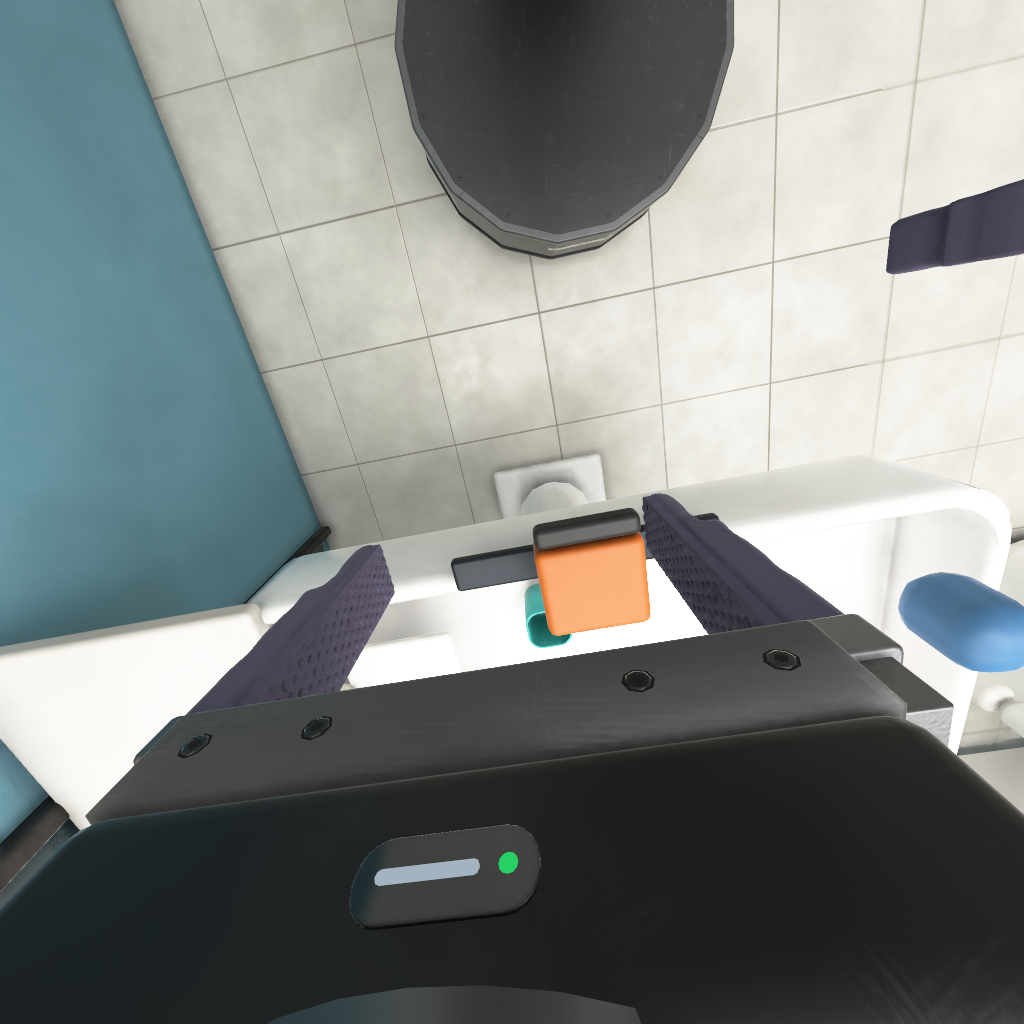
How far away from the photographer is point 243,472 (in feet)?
3.451

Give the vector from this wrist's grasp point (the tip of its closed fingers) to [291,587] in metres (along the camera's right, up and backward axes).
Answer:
(-0.258, -0.073, -0.321)

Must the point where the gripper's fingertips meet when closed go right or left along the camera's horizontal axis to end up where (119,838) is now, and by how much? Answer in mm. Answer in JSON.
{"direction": "left", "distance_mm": 50}

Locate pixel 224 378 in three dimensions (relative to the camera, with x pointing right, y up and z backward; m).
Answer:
(-0.692, 0.321, -1.046)

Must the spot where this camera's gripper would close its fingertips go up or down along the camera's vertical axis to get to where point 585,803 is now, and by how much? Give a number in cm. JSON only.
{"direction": "down", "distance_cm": 1.7}

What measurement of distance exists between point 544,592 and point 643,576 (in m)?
0.082

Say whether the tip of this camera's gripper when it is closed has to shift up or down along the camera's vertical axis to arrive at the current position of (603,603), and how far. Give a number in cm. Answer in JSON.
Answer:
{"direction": "down", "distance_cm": 6.2}

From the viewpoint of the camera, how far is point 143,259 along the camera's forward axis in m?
0.871

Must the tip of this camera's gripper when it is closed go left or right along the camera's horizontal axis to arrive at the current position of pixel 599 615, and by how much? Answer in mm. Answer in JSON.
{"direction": "right", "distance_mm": 74}

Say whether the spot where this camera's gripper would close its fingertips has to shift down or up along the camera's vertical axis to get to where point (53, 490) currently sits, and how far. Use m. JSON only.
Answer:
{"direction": "up", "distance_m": 0.046}

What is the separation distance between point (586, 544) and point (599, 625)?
76 mm

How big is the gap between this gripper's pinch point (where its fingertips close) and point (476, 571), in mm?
245

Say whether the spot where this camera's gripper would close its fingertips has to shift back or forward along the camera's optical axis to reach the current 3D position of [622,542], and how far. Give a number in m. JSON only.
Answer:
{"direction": "forward", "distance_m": 0.161}

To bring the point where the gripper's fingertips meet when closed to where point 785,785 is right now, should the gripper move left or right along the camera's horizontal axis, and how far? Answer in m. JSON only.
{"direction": "right", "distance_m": 0.028}

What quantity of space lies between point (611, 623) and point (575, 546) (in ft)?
0.259

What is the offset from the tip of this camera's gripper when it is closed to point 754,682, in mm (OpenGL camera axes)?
(33, -9, 125)

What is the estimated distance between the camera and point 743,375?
1198 millimetres

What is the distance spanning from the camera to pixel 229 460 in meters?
1.011

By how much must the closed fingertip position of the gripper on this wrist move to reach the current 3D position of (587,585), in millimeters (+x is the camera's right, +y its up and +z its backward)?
(62, -46, -173)

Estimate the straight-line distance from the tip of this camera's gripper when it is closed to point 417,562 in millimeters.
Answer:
337
